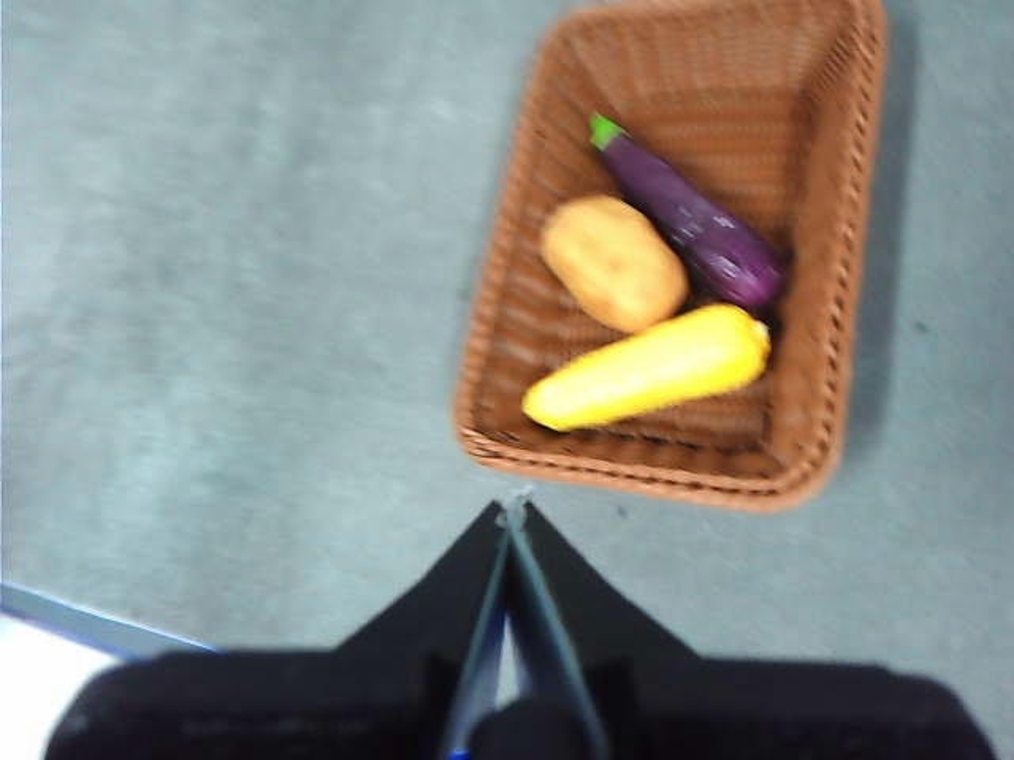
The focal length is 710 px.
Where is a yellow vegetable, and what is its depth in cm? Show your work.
Position in the image: (651, 368)
Edges: (521, 403), (769, 335)
Span in pixels = √((769 − 521)² + (403 − 335)²) = 257 px
Physical span ≈ 13.7 cm
Depth = focal length × physical span ÷ span in pixels = 710 × 13.7 ÷ 257 = 37.8 cm
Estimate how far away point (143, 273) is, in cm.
59.1
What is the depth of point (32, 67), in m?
0.749
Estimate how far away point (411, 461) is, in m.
0.457
